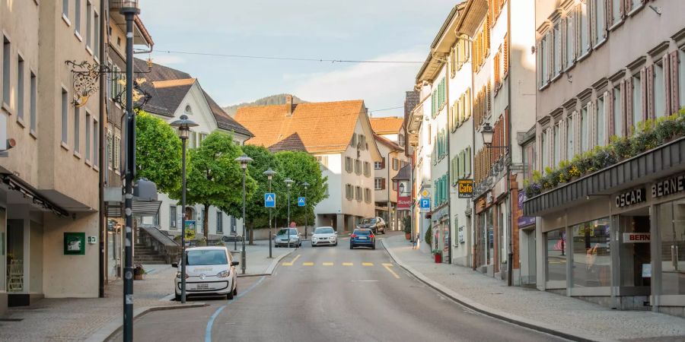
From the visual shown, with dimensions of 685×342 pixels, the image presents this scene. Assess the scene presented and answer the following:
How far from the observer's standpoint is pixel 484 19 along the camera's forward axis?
47531mm

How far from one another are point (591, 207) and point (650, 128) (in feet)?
21.3

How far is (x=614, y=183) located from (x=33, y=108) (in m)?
13.5

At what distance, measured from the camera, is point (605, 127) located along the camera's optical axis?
26.8m

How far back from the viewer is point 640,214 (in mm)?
24031

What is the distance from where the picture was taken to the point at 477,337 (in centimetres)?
1898

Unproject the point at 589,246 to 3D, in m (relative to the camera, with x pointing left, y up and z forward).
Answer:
(-6.45, -1.98, 28.02)

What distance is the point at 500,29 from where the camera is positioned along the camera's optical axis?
41688 mm

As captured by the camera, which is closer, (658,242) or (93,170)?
(658,242)

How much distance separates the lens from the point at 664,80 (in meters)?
22.0

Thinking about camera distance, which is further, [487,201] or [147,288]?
[487,201]

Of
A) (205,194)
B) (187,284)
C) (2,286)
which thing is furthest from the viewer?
(205,194)

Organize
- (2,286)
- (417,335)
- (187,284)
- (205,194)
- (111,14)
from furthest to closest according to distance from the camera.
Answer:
(205,194) → (111,14) → (187,284) → (2,286) → (417,335)

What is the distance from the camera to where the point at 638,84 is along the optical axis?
80.1 ft

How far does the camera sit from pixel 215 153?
74.1 metres

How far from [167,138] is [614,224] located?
3636 centimetres

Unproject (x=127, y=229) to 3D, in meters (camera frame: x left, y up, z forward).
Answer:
(3.30, -0.90, 16.45)

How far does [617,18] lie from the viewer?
84.3ft

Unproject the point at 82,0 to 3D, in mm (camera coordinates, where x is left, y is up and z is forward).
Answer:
(7468, 4909, 30828)

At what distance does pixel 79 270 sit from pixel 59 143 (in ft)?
22.9

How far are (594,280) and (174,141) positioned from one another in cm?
3481

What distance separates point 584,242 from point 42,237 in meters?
16.0

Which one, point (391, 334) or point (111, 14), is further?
point (111, 14)
